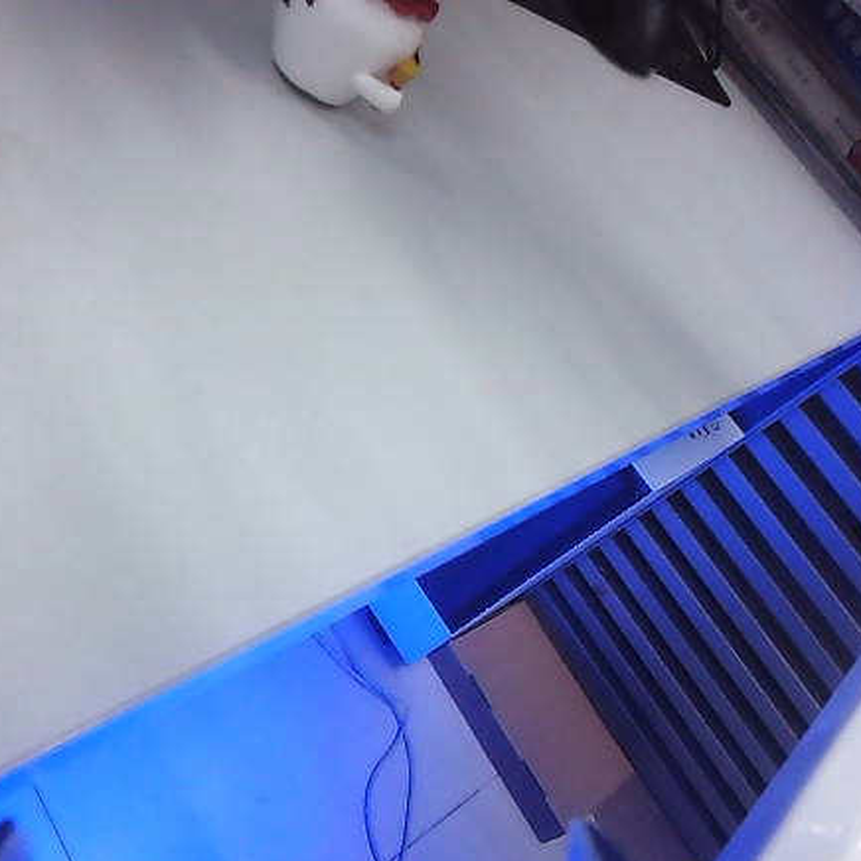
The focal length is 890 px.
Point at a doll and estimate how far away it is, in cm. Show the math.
Pixel: (336, 44)
Edge pixels: (273, 56), (417, 56)
Size in pixels = 417 - 273 = 144 px
True size ~ 4.9 cm
Distance from the camera = focal length * true size / size in pixels = 890 * 4.9 / 144 = 30.3 cm
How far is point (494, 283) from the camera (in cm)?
32.4
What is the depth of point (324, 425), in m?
0.242
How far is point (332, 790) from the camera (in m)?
1.007
